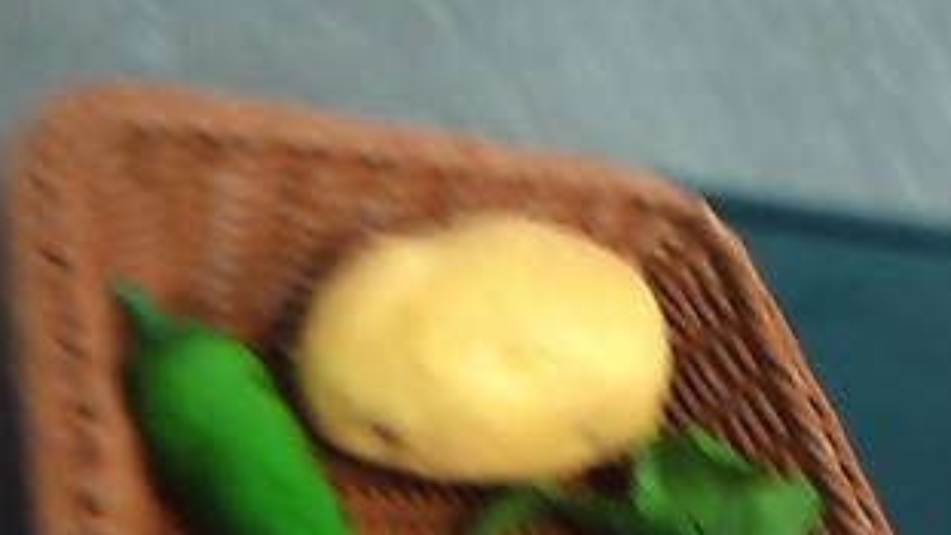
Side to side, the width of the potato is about 0.063 m.
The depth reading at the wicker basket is 0.331 m.
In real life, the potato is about 0.088 m long.
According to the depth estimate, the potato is 0.308 m from the camera.
